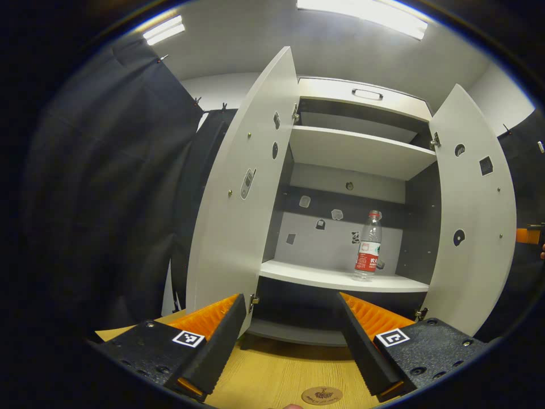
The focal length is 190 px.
> Okay, the point at (x=259, y=128) versus the point at (x=204, y=235): which one's closer to the camera?
a. the point at (x=259, y=128) b. the point at (x=204, y=235)
b
> Which of the point at (x=431, y=204) and the point at (x=319, y=261) is the camera farther from?
a. the point at (x=431, y=204) b. the point at (x=319, y=261)
b
> How far away does the point at (x=309, y=221) sit from the point where this was shot?
a. 0.689 metres b. 1.033 metres
a
> camera to the point at (x=375, y=150) distance pls
a. 0.484 metres b. 0.956 metres
a
> Calculate the distance from the point at (x=259, y=128) to the point at (x=431, y=204).
a. 0.544 metres b. 0.268 metres
a
> Is the point at (x=313, y=284) out past 0.7 metres from the camera?
a. Yes b. No
b
> What's the distance between the point at (x=204, y=235) and the point at (x=309, y=221)?
a. 0.544 metres b. 0.267 metres
a
